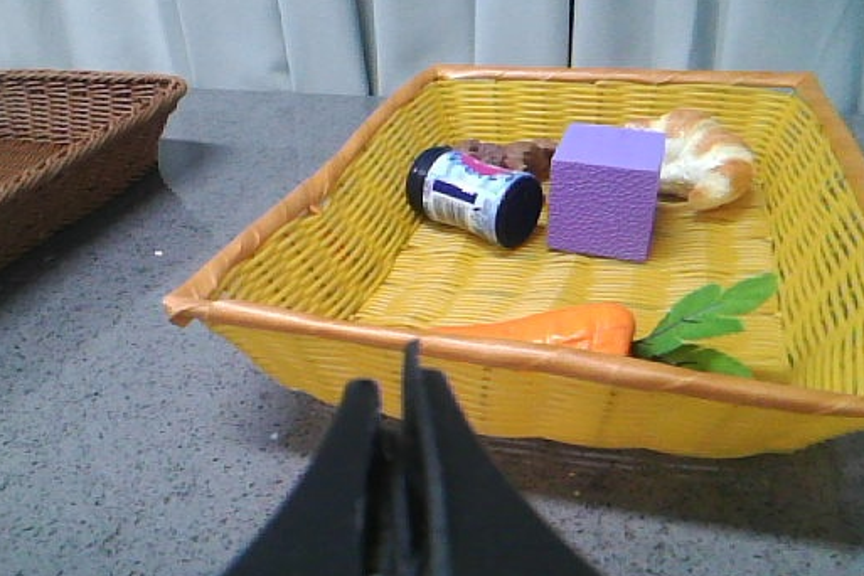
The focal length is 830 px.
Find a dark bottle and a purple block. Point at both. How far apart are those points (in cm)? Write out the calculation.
Dark bottle: pixel (472, 192), depth ≈ 50.0 cm
Purple block: pixel (605, 192), depth ≈ 47.5 cm
Difference across the image ≈ 7.3 cm
Depth difference = 50.0 - 47.5 = 2.5 cm
Straight-line distance = √(difference across the image² + depth difference²) = √(7.3² + 2.5²) = 7.7 cm
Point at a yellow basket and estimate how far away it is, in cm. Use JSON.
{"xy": [522, 368], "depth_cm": 29.8}
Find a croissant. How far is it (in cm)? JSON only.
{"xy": [703, 157], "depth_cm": 52.4}
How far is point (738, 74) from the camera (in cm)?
60.4
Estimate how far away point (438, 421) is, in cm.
9.7
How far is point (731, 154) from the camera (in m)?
0.518
